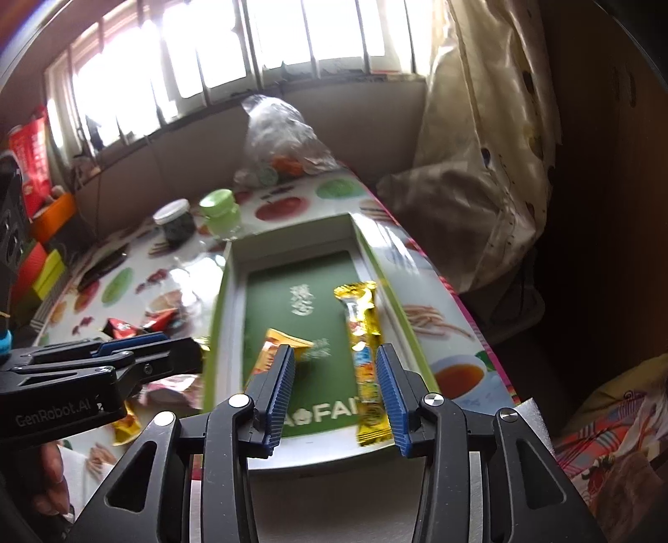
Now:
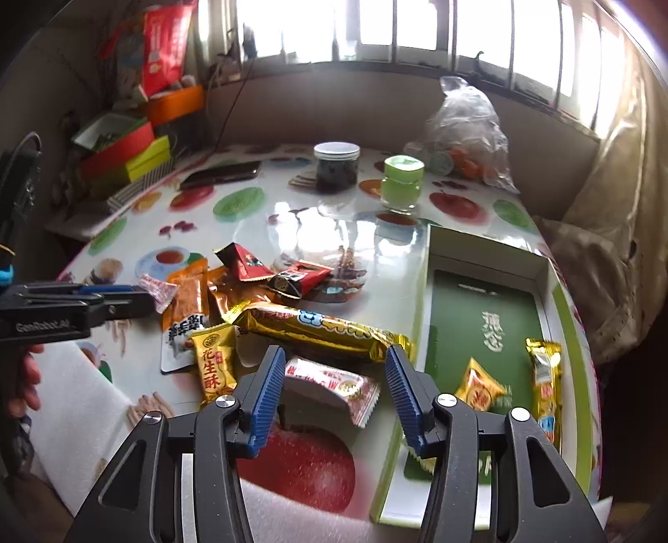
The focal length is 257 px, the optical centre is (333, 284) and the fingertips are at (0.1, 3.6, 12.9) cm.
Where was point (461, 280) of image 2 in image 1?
[271, 271]
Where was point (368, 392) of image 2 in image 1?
[200, 384]
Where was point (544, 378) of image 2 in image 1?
[351, 317]
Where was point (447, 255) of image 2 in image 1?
[258, 257]
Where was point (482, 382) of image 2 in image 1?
[278, 344]
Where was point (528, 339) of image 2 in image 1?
[334, 291]
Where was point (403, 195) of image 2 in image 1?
[224, 224]
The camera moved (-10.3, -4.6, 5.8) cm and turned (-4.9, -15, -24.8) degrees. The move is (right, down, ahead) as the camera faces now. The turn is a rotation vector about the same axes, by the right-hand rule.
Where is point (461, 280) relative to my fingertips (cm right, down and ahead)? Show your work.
Match in image 1: (271, 271)
Lens distortion: too large to triangulate
Estimated depth ≈ 22.9 cm
Right of the camera ≈ 12.5 cm
Down from the camera ≈ -0.4 cm
Offset = (right, down, depth) − fingertips = (12.5, -0.4, 22.9) − (0.1, 3.6, 12.9) = (12.4, -4.0, 10.0) cm
Between the fingers? no
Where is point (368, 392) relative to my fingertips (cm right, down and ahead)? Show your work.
Match in image 1: (200, 384)
Lens distortion: too large to triangulate
Estimated depth ≈ 15.1 cm
Right of the camera ≈ 2.2 cm
Down from the camera ≈ 6.8 cm
Offset = (right, down, depth) − fingertips = (2.2, 6.8, 15.1) − (0.1, 3.6, 12.9) = (2.1, 3.2, 2.2) cm
Between the fingers? no
